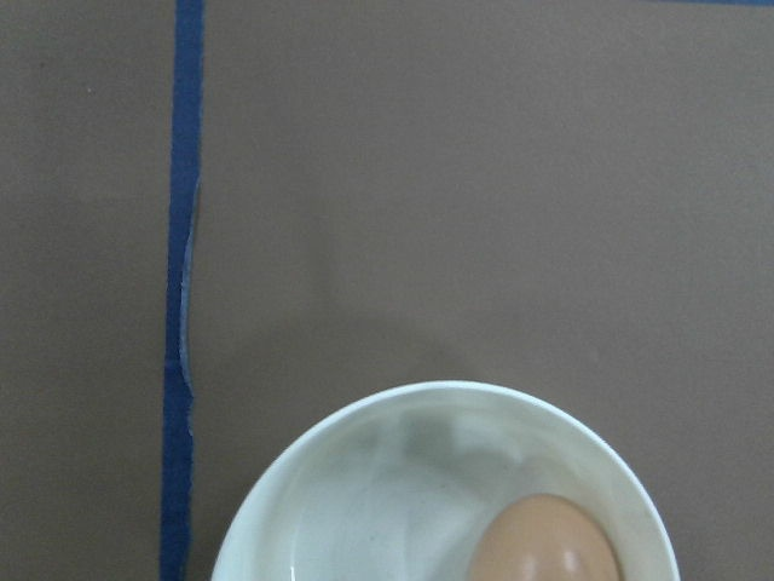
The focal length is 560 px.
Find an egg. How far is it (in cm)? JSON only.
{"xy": [544, 538], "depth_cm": 17.1}
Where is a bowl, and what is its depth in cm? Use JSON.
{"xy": [391, 490], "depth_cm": 18.3}
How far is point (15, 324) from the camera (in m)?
0.182
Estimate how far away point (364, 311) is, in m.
0.191
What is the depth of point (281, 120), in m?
0.194
